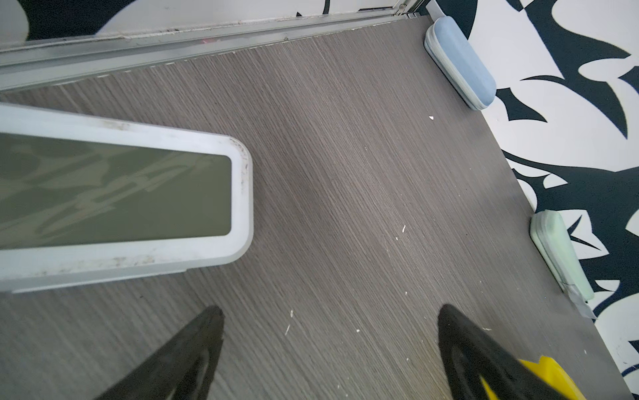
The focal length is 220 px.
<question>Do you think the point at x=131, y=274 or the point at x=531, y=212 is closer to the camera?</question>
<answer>Pretty sure it's the point at x=131, y=274.</answer>
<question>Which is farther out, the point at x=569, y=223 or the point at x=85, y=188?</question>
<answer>The point at x=569, y=223 sits farther back.</answer>
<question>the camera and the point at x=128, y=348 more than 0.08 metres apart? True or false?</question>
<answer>True.</answer>
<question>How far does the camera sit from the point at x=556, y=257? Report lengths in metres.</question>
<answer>The depth is 0.44 metres.</answer>
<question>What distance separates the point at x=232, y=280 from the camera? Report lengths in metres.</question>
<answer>Close to 0.16 metres.</answer>
